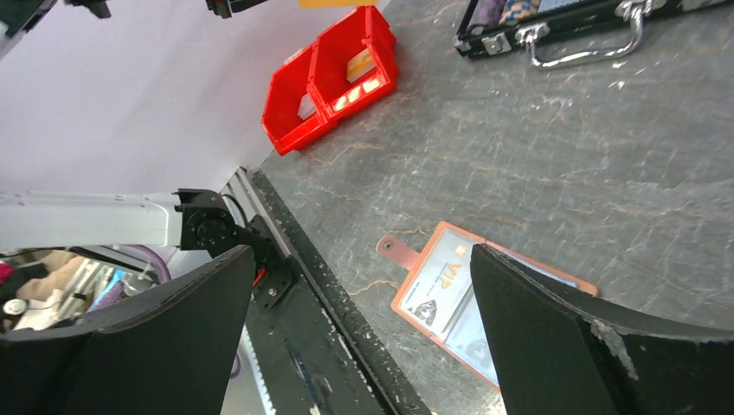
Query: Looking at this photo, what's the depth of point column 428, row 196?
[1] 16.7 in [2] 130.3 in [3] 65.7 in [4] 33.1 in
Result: 1
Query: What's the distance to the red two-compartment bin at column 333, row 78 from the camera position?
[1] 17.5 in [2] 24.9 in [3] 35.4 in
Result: 2
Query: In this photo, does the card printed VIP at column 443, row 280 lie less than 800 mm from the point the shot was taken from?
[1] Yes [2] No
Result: 1
